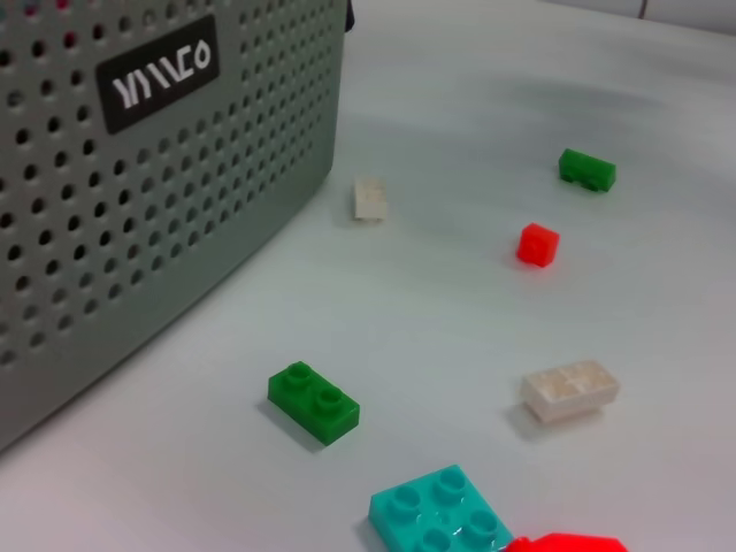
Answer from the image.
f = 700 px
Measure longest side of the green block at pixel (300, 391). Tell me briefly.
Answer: Roughly 1.3 inches.
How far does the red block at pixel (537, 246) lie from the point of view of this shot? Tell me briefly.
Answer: Approximately 13.4 inches.
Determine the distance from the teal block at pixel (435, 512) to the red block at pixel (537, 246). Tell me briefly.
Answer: Around 6.7 inches, point to point.
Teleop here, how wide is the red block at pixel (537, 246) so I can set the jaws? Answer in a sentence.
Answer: I'd say 0.7 inches.
